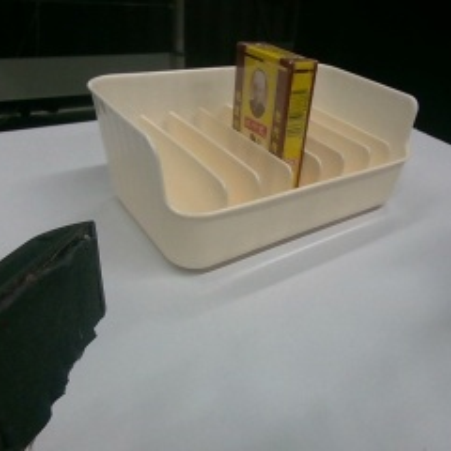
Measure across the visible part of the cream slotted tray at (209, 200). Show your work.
Actual size ≈ 24.0 cm
Opposite edges: (109, 174), (406, 155)
Apparent size = √((406 − 109)² + (174 − 155)²) = 298 px
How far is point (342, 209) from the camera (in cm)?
32.4
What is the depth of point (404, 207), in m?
0.372
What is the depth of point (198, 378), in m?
0.205
